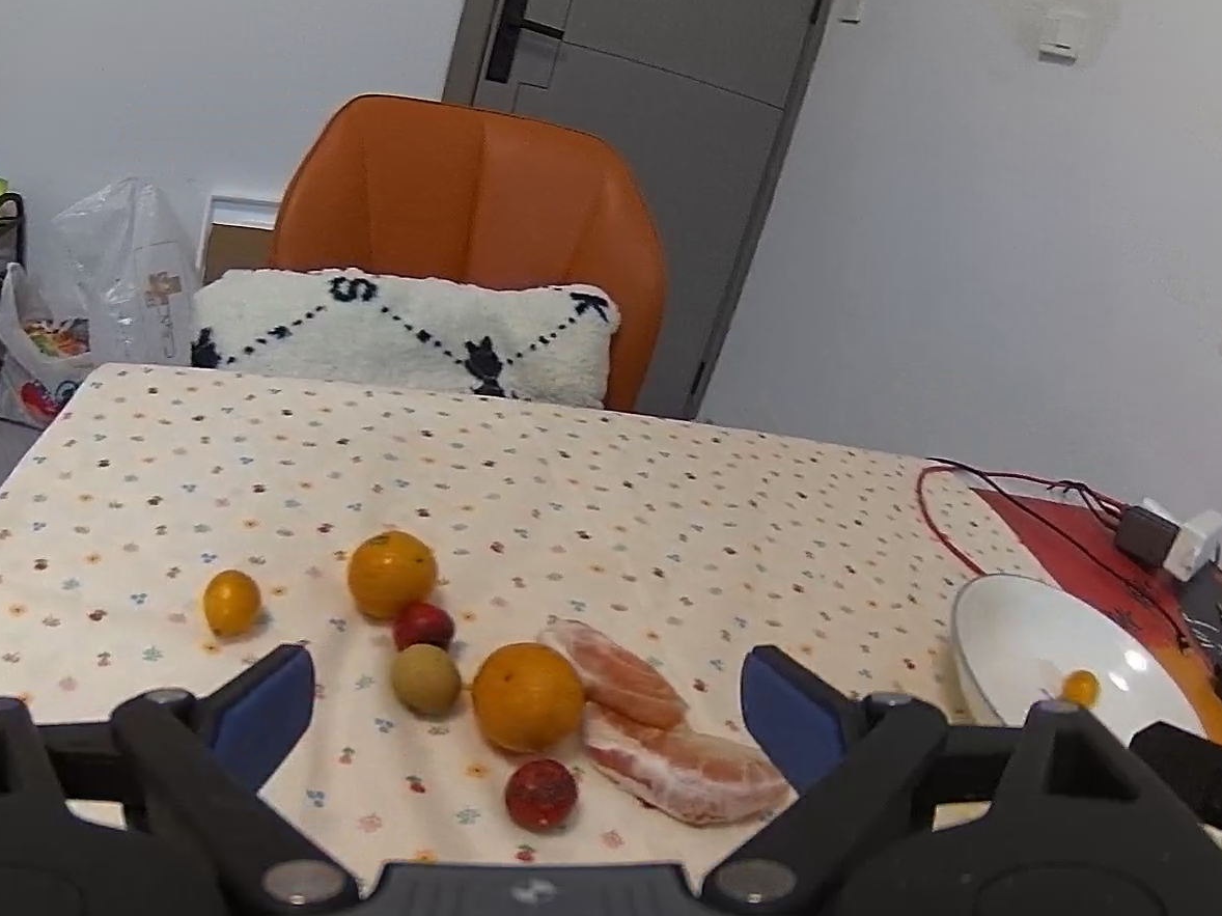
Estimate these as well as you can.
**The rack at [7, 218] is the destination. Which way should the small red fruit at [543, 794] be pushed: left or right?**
left

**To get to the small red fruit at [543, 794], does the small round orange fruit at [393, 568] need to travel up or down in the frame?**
down

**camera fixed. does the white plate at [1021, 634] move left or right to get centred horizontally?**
left

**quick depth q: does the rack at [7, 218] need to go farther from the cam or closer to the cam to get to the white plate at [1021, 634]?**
closer

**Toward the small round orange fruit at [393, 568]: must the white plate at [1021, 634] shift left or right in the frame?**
left

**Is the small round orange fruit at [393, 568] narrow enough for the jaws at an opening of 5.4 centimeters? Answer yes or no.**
Yes

